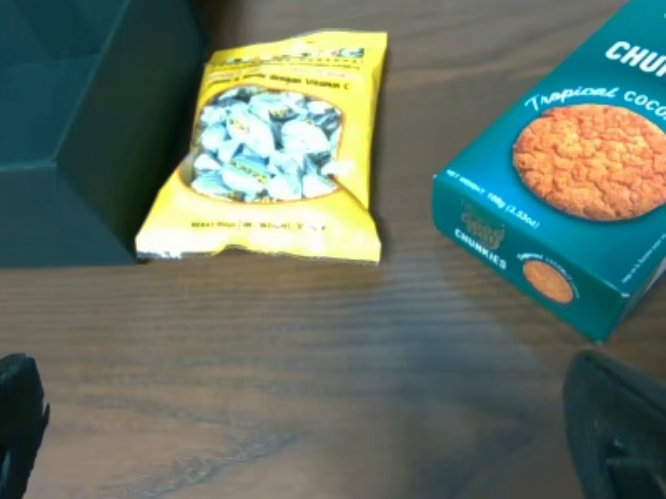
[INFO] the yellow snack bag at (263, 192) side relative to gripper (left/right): Left
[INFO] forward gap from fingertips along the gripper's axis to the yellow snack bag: 16 centimetres
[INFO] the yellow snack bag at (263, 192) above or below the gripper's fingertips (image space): Above
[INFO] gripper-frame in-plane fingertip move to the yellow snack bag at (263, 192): 2 centimetres left; 3 centimetres down
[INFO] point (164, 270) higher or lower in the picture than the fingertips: Higher
